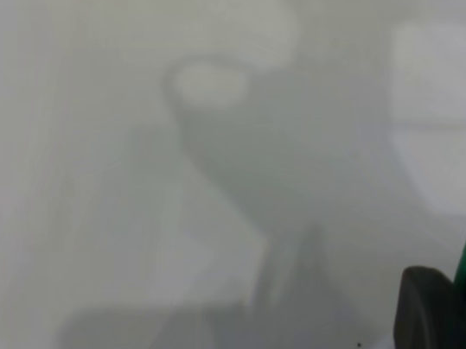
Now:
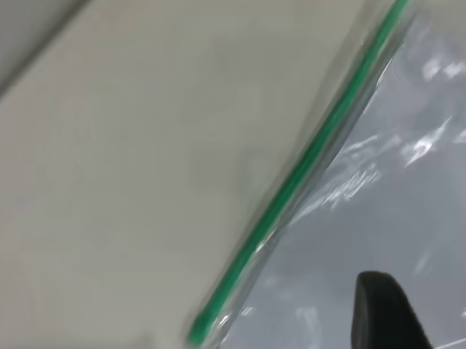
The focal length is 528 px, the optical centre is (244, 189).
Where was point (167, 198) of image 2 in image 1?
out of view
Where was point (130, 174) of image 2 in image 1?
out of view
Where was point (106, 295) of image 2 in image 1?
out of view
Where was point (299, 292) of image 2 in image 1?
out of view
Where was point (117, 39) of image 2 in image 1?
out of view
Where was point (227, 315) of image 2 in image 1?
out of view
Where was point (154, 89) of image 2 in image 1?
out of view
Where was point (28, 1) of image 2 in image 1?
out of view
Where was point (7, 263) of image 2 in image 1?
out of view
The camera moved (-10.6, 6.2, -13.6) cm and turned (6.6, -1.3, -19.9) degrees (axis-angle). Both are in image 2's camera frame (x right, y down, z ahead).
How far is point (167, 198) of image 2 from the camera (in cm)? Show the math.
In image 1: out of view, so can't triangulate
Depth by eye ~ 37.0 cm
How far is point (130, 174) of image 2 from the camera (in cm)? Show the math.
In image 1: out of view, so can't triangulate
Depth by eye ~ 36.4 cm
